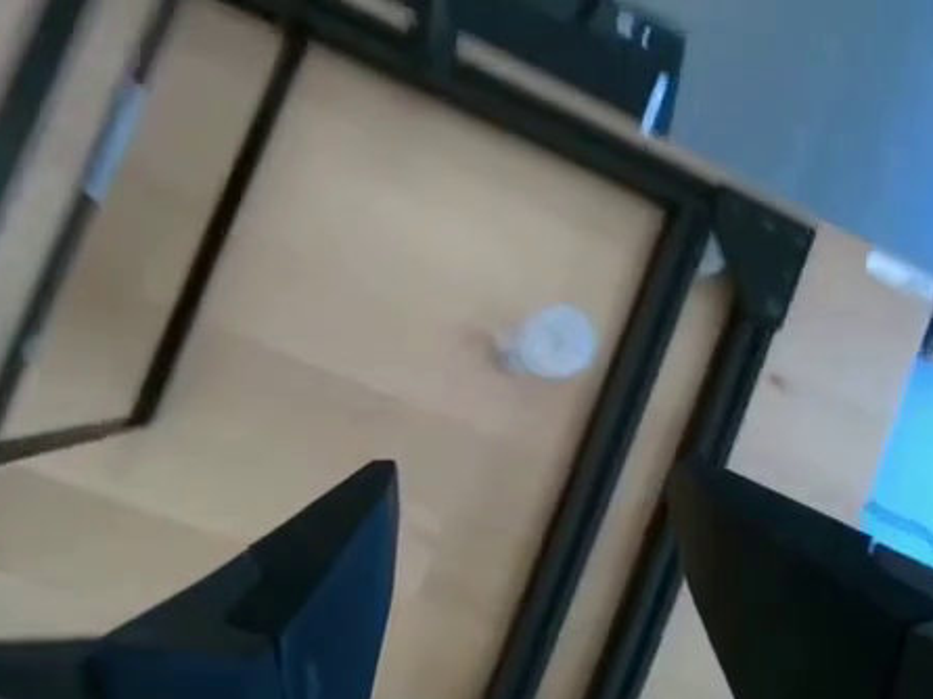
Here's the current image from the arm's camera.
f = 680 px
- How far must the arm move sideways so the gripper is aligned with the white cap located at x=551, y=346? (Unit: inches)
- It's 0.9 in right.
